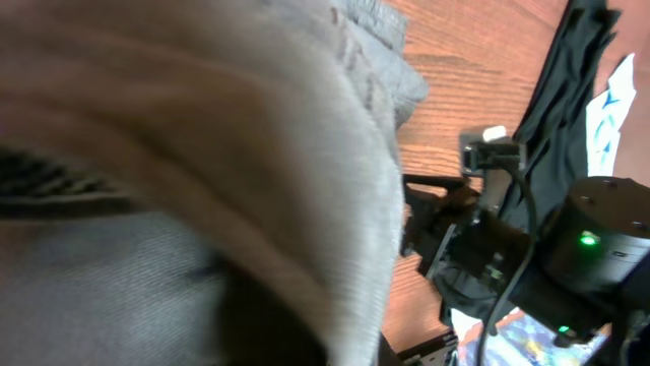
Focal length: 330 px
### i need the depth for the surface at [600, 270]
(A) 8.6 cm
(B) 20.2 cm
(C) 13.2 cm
B

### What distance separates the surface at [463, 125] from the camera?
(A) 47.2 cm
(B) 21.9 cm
A

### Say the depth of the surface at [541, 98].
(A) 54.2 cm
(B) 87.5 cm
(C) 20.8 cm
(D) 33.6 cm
A

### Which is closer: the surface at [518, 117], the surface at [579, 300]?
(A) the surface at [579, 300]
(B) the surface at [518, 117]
A

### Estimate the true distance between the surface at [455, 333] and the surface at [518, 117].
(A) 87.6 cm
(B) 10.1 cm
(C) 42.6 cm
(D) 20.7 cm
C

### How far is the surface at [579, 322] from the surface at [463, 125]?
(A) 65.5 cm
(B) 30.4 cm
B

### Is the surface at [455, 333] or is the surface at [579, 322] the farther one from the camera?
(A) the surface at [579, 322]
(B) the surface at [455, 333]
B

